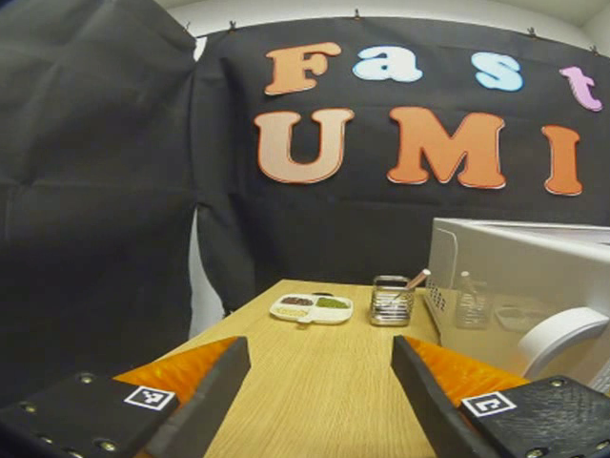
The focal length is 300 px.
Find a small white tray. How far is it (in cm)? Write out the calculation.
Pixel: (300, 311)
Edges: (270, 309), (352, 309)
Apparent span = 352 − 270 = 82 px
Actual span ≈ 17.0 cm
Depth = focal length × actual span / apparent span = 300 × 17.0 / 82 = 62.2 cm
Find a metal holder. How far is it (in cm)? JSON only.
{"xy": [389, 295], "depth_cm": 56.8}
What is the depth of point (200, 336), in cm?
42.9
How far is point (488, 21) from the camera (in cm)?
99.4
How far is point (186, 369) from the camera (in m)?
0.106
